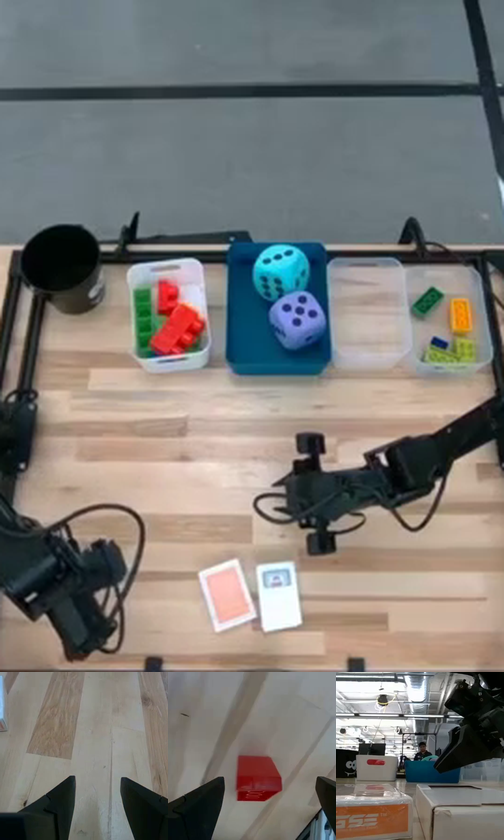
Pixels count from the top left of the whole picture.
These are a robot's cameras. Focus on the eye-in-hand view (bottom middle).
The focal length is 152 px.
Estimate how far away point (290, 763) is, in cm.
15.3
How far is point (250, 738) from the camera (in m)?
0.137
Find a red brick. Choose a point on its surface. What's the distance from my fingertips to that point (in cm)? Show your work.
Where the fingertips would meet: pixel (273, 783), depth ≈ 11.0 cm
Red brick: pixel (257, 778), depth ≈ 10.6 cm
Ahead = object depth - fingertip depth = 10.6 - 11.0 = -0.4 cm
Right of the fingertips ≈ -1.1 cm
Down from the fingertips ≈ -0.4 cm
Straight-line distance = √(ahead² + right² + down²) = √((-0.4)² + (-1.1)² + (-0.4)²) = 1.2 cm
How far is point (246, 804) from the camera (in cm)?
17.1
